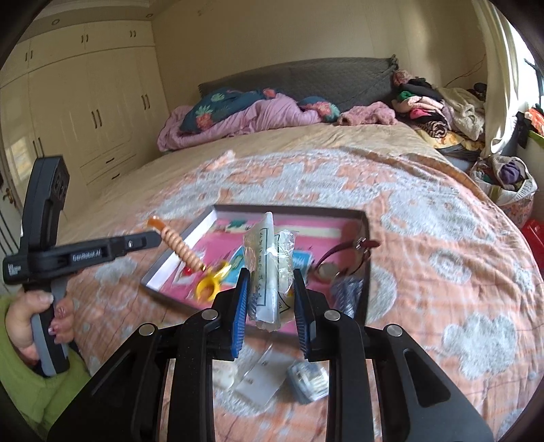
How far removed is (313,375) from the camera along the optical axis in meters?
0.153

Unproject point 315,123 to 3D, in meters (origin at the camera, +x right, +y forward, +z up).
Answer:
(0.330, 1.373, 0.727)

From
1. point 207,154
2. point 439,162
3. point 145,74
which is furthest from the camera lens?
point 145,74

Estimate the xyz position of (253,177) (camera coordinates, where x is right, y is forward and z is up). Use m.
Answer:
(-0.051, 0.622, 0.139)

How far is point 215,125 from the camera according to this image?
1.430 m

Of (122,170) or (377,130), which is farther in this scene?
(122,170)

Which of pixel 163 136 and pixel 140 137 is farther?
pixel 140 137

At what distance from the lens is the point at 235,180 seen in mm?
624

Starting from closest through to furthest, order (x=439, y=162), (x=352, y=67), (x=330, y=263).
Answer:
1. (x=330, y=263)
2. (x=439, y=162)
3. (x=352, y=67)

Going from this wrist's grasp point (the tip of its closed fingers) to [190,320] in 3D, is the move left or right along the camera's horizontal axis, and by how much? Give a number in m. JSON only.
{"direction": "left", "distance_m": 0.033}

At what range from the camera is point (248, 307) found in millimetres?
104

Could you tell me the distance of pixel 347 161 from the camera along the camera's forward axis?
636 millimetres

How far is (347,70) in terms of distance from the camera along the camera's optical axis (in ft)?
4.784

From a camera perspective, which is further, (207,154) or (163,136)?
(163,136)

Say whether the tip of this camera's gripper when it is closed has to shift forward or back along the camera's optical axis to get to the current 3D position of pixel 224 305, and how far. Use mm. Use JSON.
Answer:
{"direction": "back", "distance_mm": 42}

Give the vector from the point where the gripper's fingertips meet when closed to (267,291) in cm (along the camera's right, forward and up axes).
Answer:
(-0.3, -2.7, 0.2)

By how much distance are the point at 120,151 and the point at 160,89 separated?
1.122 metres

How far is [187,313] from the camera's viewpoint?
24.8 cm

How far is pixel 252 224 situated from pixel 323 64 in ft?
6.433

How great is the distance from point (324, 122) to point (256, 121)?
0.498 meters

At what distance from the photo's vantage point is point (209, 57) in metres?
1.861

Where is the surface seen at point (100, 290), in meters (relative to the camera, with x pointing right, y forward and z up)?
(-0.346, 0.304, -0.138)

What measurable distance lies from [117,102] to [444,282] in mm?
2871

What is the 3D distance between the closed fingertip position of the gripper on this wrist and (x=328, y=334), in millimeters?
63

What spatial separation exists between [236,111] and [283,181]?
1.154 metres

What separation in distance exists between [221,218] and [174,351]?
38.0 centimetres

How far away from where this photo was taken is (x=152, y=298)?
274mm
